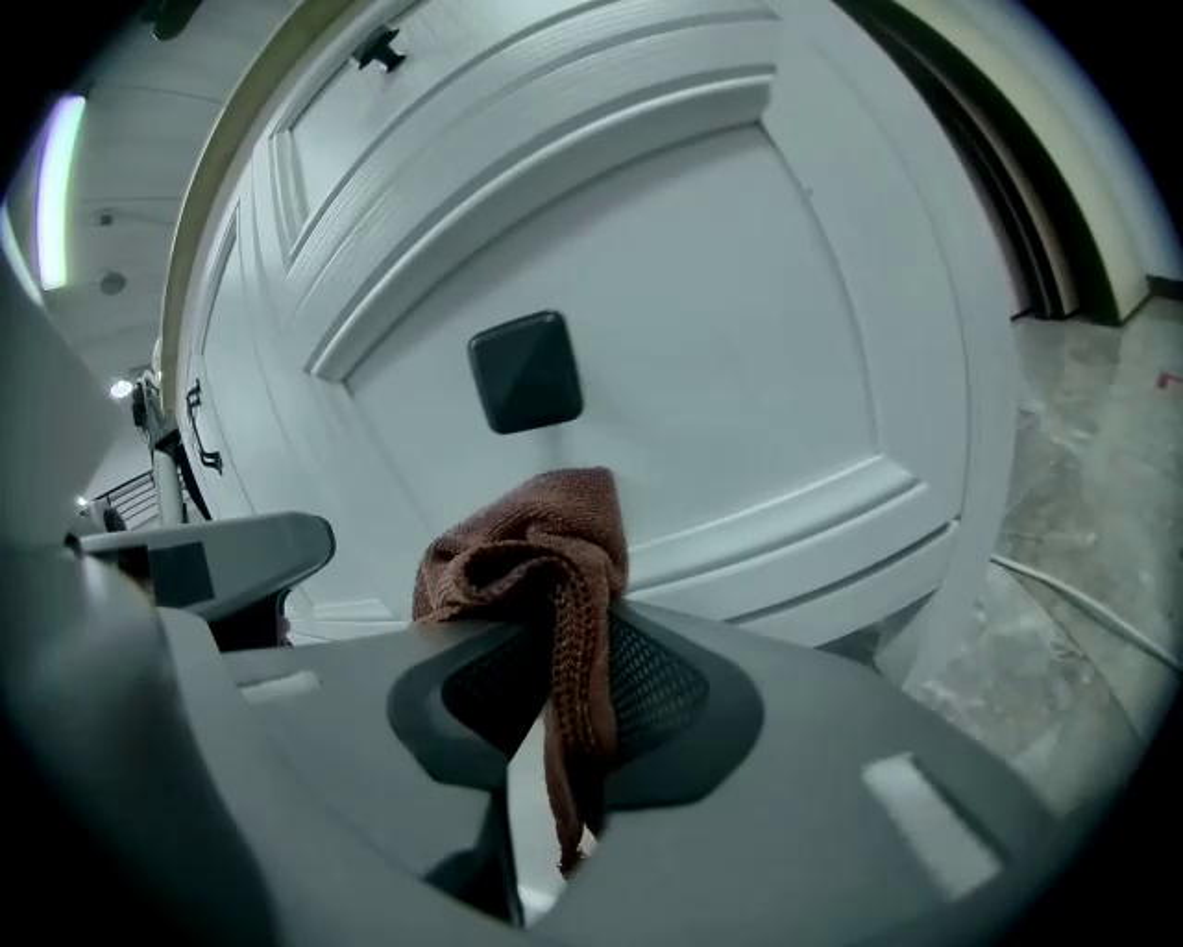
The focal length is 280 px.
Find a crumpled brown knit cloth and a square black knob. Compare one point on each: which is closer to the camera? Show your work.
Crumpled brown knit cloth: at (535, 537), depth ≈ 10.3 cm
Square black knob: at (527, 370), depth ≈ 7.4 cm
Depths: 7.4 < 10.3
Closer: square black knob
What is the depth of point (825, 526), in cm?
8.7
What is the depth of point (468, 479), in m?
0.113
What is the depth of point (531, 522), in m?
0.105
